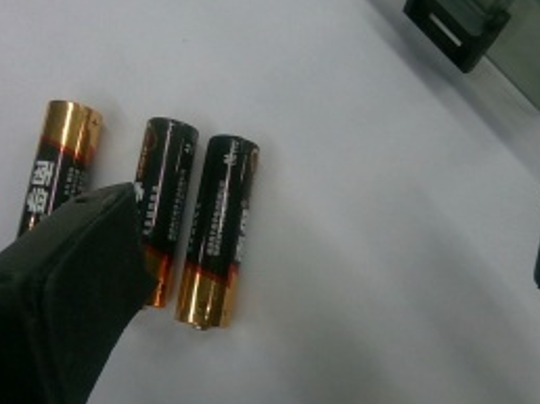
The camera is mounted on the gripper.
Quick check: is the black-and-gold battery at (208, 294) too wide for fingers that open to 0.03 m? Yes or no?
no
To be horizontally centred in the wrist-camera photo, does the black AA battery at (170, 135) need to move right or left?
right
The black-and-gold battery at (208, 294) doesn't move. Which direction in the frame, up or down, does the black AA battery at (170, 135) have to travel to reach it?
down
